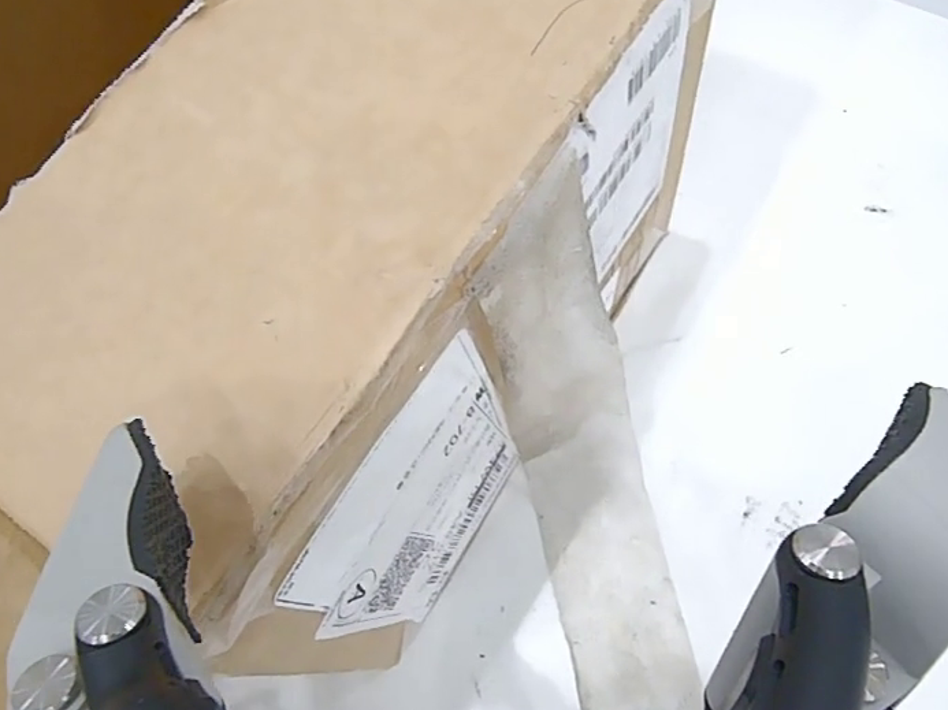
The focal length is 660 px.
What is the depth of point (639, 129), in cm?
20.6
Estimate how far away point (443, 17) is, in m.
0.18
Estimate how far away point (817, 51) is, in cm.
36.6
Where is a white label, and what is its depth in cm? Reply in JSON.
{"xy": [382, 554], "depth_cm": 18.5}
